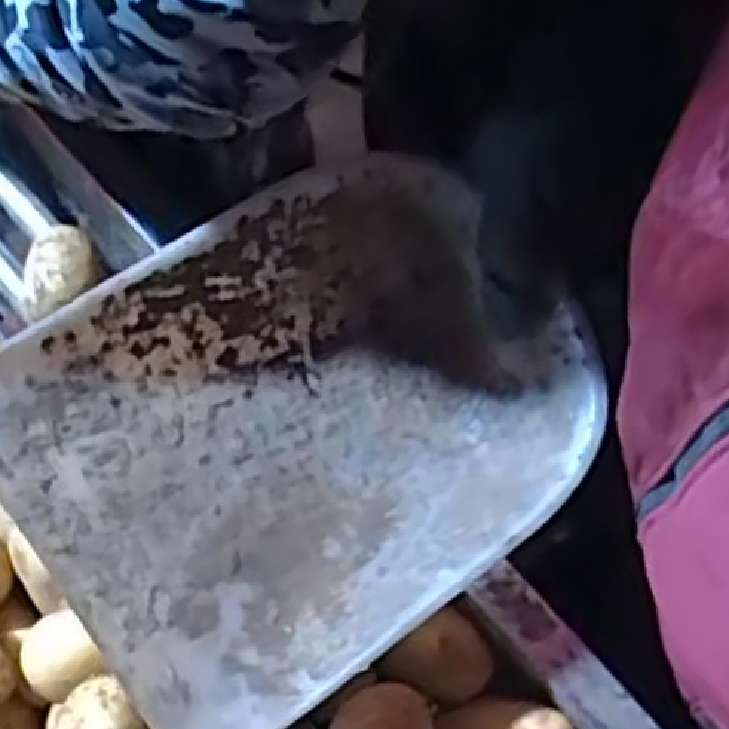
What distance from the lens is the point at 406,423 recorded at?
0.55 metres

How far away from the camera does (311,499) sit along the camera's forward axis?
51.8cm

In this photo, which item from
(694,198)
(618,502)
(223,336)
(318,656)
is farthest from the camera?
(618,502)

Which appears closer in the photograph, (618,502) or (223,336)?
(223,336)

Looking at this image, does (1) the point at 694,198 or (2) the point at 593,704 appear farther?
(2) the point at 593,704

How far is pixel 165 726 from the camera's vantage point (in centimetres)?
44.8

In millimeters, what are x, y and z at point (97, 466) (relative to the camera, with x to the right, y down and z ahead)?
(-112, 43, 482)

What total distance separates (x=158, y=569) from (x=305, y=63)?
20.8 cm

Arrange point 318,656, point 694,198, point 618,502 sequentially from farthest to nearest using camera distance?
1. point 618,502
2. point 318,656
3. point 694,198

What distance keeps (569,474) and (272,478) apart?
5.04 inches

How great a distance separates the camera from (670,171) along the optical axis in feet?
1.19

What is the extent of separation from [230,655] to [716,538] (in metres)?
0.20

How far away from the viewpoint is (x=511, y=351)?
20.62 inches

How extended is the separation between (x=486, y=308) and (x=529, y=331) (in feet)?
0.07

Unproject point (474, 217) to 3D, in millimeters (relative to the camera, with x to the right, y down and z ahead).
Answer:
(46, -62, 508)

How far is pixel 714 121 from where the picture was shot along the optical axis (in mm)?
337

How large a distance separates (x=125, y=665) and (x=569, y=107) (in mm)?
288

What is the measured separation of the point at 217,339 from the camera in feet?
1.70

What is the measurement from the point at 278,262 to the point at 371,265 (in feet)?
0.15

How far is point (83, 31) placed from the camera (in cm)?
39.9

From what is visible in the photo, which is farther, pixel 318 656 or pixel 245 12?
pixel 318 656

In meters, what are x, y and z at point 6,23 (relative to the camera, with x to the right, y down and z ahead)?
(-0.130, -0.123, 0.425)

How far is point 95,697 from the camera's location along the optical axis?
46.0cm
